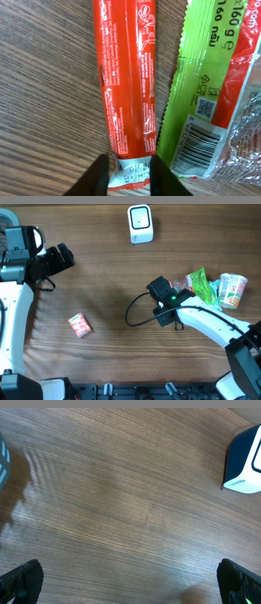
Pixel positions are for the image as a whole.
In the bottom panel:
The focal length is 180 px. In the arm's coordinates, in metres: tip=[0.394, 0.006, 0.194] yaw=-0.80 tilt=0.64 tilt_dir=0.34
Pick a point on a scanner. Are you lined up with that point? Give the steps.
Scanner: at (257, 458)
Spot straight below the gripper: (92, 540)
Error right in the image ~ 0.293 m
Error up in the image ~ 0.153 m
Image right, in the arm's axes = (cos(yaw), sin(yaw)) = (cos(-0.80), sin(-0.80)) = (0.697, -0.717)
Image up, in the arm's axes = (-sin(yaw), cos(yaw)) = (0.717, 0.697)
Move = error right * image right + error up * image up = 0.293 * (0.697, -0.717) + 0.153 * (0.717, 0.697) = (0.314, -0.103) m
Goal = tip + move = (0.394, 0.006) + (0.314, -0.103) = (0.708, -0.097) m
Distance to move = sqrt(0.314**2 + (-0.103)**2) = 0.330 m
Lined up (within 0.02 m)? 0.330 >= 0.02, so no
